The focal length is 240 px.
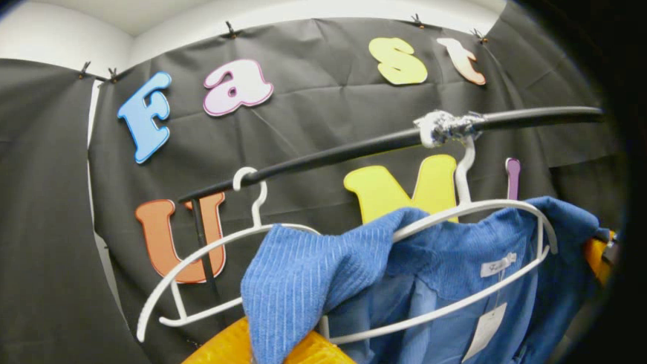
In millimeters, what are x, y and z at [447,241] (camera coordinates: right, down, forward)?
(108, 51, 177)

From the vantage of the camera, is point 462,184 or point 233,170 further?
point 233,170

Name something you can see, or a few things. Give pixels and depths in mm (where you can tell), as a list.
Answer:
- empty white hanger [194,257]
- blue corduroy garment [426,356]: 151 mm
- black rail [344,149]: 226 mm

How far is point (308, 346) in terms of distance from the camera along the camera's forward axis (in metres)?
0.084

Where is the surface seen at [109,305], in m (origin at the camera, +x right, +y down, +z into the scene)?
(-0.615, 0.409, 0.392)

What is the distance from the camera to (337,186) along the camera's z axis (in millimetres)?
592

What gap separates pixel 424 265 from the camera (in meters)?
0.169

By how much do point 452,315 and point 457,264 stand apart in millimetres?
56

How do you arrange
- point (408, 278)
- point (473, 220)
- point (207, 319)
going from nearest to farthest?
point (408, 278) < point (207, 319) < point (473, 220)

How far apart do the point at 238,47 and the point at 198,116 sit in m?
0.327

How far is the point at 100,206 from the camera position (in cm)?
51.1

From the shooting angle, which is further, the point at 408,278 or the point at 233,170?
the point at 233,170

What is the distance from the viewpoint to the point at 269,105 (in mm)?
622

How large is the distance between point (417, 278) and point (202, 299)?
1.979ft

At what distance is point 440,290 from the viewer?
0.542 feet

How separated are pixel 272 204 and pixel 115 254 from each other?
55.1 centimetres

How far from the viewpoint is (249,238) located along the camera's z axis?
1.842 feet

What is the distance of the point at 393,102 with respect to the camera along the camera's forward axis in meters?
0.644
